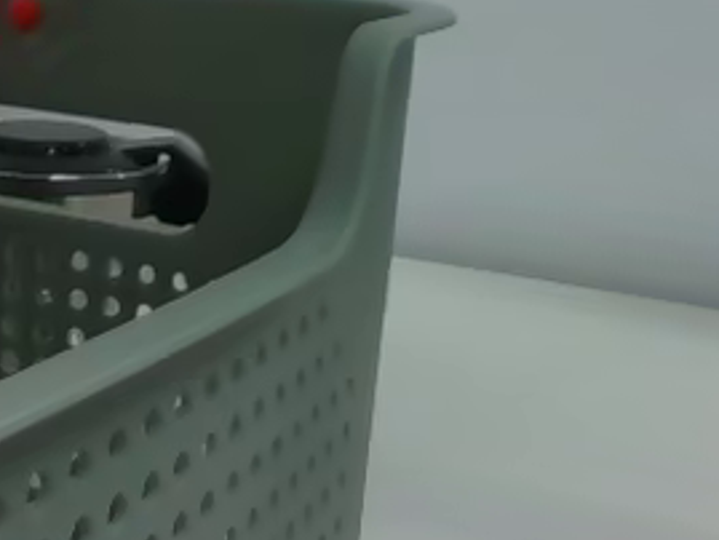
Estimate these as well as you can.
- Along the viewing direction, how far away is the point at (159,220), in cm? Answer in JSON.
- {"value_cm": 57.8}
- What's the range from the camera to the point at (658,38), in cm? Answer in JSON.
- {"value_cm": 86.8}
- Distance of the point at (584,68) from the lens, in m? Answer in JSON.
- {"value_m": 0.887}
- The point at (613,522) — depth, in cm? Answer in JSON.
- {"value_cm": 58.7}
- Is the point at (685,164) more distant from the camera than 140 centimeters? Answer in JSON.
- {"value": false}
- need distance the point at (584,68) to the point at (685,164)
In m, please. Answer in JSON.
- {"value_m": 0.074}
